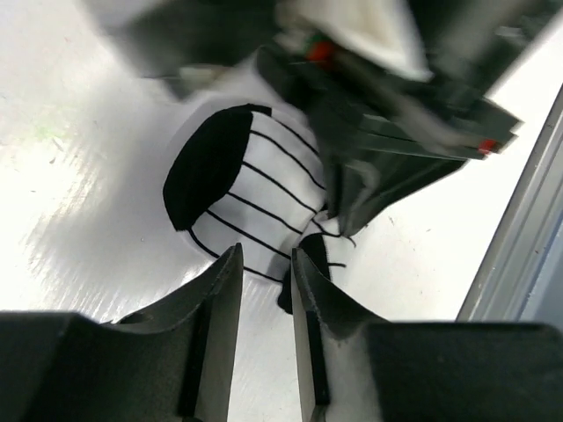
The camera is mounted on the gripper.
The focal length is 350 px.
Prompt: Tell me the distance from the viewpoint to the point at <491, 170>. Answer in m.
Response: 0.293

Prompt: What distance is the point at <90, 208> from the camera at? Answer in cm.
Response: 17.1

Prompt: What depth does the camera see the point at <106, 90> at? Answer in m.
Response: 0.167

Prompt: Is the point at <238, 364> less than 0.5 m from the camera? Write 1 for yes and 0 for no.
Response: 1

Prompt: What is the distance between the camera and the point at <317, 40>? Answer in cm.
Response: 10.2

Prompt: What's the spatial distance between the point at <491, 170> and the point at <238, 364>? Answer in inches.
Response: 10.1

